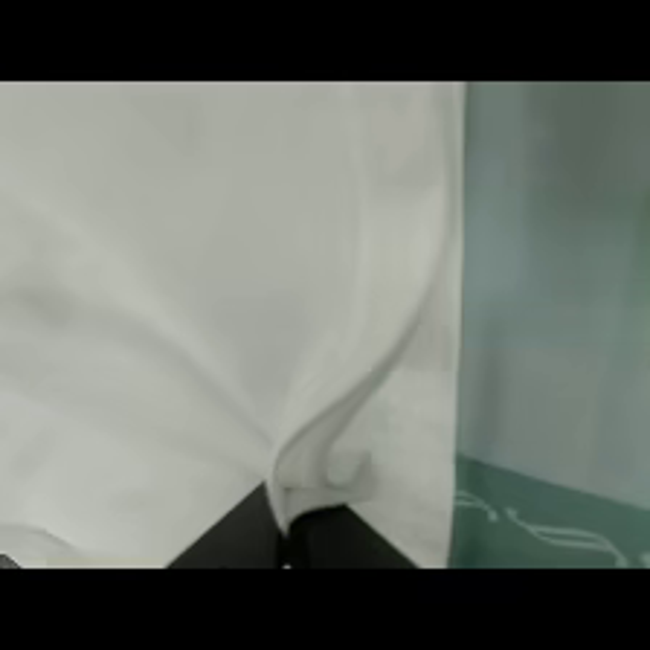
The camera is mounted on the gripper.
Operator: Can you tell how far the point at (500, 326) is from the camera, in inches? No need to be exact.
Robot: Maybe 7 in.
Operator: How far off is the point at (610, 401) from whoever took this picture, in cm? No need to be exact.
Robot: It's 17 cm away.
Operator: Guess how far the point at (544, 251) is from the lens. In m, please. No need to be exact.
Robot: About 0.15 m.
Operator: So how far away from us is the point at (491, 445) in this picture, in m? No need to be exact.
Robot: The camera is 0.19 m from the point at (491, 445).
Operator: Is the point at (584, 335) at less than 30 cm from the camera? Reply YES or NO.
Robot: YES
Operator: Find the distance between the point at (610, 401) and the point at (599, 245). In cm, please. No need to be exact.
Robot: That's roughly 4 cm.
